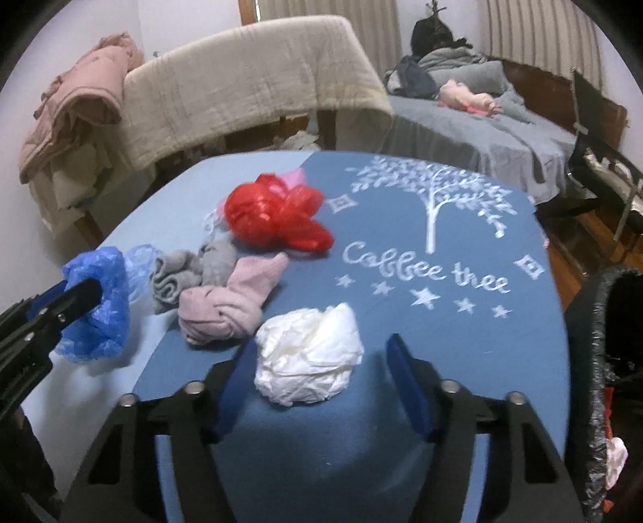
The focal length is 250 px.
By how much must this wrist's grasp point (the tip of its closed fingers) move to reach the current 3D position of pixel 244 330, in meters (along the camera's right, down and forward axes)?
(-0.046, -0.004, 0.006)

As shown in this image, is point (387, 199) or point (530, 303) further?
point (387, 199)

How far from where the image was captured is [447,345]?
0.13 m

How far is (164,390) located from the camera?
0.12 meters

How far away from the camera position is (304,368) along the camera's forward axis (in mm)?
99

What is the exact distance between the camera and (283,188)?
0.20 metres

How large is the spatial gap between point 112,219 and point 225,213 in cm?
149.8

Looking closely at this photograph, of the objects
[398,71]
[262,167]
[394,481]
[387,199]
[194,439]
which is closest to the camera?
[194,439]

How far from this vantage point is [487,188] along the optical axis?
242 mm

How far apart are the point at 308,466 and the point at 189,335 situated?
101 mm

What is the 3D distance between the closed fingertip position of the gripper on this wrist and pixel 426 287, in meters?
0.08

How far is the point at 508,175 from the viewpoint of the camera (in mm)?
618

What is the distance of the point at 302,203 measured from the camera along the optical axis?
0.580 ft

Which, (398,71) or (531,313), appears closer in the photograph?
(531,313)

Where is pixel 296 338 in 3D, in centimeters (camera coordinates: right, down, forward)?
(-1.2, 2.9, 10.8)

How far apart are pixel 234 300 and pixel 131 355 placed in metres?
0.11

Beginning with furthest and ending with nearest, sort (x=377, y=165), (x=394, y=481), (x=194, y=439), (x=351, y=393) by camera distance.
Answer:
(x=377, y=165) > (x=351, y=393) > (x=394, y=481) > (x=194, y=439)

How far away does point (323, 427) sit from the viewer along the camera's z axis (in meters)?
0.11

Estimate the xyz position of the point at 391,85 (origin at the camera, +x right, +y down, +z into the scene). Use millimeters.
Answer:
(442, -1202, 1191)

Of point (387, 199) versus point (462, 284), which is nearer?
point (462, 284)

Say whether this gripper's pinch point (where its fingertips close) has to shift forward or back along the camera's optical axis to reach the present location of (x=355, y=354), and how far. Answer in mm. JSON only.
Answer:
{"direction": "back", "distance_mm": 21}

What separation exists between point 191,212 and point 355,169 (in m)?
0.22

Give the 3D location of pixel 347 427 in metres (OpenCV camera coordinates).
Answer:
(0.013, 0.077, 0.107)

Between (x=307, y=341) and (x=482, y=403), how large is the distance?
76mm

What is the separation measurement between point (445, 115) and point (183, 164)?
1.96 meters

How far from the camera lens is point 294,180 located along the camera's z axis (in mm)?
219

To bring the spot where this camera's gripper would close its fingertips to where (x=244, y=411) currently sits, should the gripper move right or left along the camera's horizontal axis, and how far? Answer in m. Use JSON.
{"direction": "left", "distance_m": 0.044}
